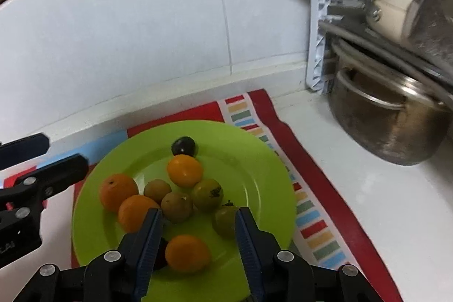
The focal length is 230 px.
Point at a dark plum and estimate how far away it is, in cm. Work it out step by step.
Location: (183, 145)
Edge pixels: (171, 145), (195, 147)
Apparent size = √((195 - 171)² + (147 - 145)²) = 24 px
Real size ≈ 2.6 cm
Depth = focal length × real size / apparent size = 230 × 2.6 / 24 = 24.9 cm
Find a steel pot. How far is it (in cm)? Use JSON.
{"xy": [389, 117], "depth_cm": 17.4}
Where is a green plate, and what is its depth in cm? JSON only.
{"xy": [250, 157], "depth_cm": 23.0}
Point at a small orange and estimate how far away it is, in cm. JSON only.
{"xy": [188, 253], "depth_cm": 15.2}
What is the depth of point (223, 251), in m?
0.175
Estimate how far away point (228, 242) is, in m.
0.180
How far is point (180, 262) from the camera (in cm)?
15.1
